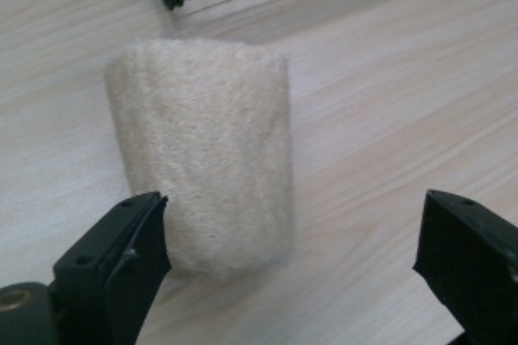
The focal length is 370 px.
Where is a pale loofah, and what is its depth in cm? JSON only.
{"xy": [199, 91], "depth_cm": 10.9}
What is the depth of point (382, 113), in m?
0.198
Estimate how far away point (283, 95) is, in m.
0.125
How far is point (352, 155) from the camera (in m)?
0.190
